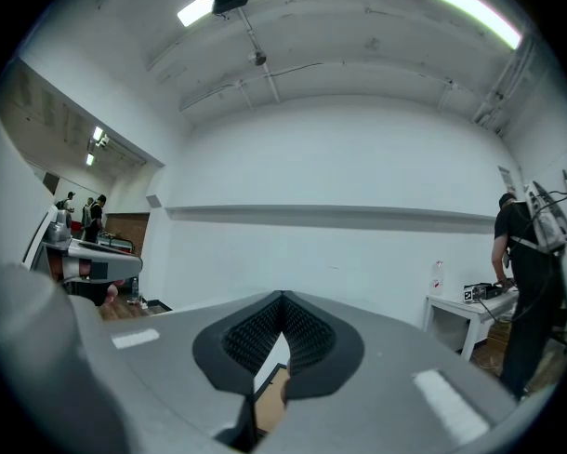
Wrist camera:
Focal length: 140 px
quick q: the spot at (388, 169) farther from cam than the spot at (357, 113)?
No

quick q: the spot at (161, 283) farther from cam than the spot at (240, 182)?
Yes

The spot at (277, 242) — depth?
1.178 m

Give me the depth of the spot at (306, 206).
1.111 m

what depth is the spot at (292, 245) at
1.142 m

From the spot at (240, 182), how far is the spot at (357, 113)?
1.460 m

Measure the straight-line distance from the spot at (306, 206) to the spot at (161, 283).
2.142 m

